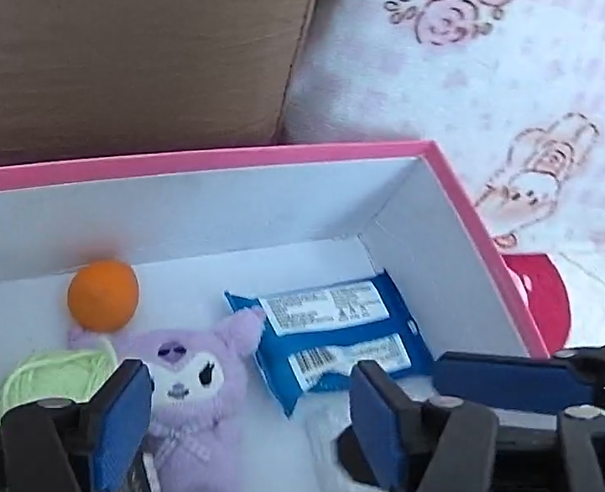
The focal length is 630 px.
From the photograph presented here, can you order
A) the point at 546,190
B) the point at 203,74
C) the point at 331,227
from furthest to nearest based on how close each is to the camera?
the point at 546,190 > the point at 331,227 > the point at 203,74

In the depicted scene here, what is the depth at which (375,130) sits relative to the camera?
395 millimetres

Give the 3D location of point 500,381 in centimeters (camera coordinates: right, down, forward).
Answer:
(7.0, 4.7, 20.8)

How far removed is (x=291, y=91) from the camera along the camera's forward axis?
40.1 centimetres

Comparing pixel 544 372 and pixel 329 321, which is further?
pixel 329 321

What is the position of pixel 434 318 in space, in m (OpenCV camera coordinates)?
(0.088, 0.048, 0.411)

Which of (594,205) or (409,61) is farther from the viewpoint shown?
(594,205)

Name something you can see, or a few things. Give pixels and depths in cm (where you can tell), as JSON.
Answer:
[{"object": "purple plush", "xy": [193, 399], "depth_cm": 31.6}, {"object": "small clear packet", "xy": [327, 449]}, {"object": "orange egg-shaped sponge", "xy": [102, 295], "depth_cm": 33.2}, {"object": "green yarn ball", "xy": [46, 378], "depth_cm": 25.8}, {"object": "pink flowered pillow", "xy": [575, 4], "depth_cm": 35.7}, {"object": "blue packet", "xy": [336, 340], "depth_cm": 39.2}]

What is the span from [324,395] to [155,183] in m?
0.160

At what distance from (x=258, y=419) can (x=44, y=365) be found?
0.450ft

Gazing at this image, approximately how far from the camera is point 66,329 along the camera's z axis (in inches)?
13.62

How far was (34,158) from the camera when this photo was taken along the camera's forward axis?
29.3 centimetres

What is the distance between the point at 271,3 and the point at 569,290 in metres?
0.382

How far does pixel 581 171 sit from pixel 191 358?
0.352 m

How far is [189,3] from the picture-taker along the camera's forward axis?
0.278 metres

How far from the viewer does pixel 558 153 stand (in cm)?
45.7

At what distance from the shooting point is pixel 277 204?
0.386 m

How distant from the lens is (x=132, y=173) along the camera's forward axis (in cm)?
30.6
